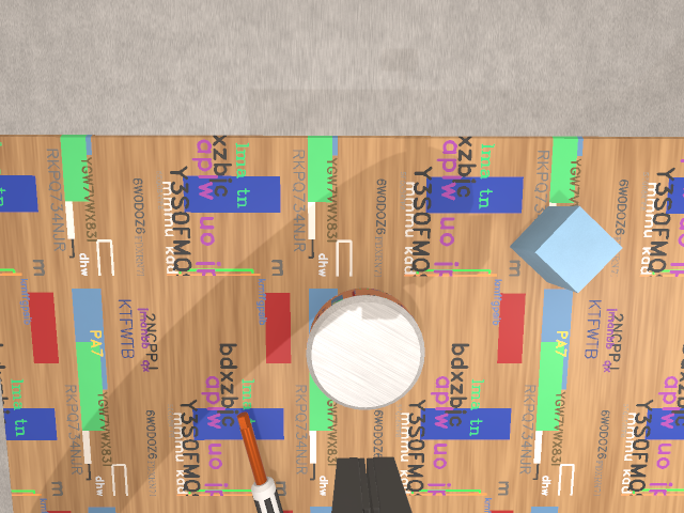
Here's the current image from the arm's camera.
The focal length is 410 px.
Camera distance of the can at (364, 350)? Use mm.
289mm.
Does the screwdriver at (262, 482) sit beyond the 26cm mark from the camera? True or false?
True.
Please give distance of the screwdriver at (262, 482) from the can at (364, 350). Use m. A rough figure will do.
0.14m.
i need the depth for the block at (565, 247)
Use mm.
274mm.
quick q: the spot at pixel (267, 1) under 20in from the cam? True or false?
False.
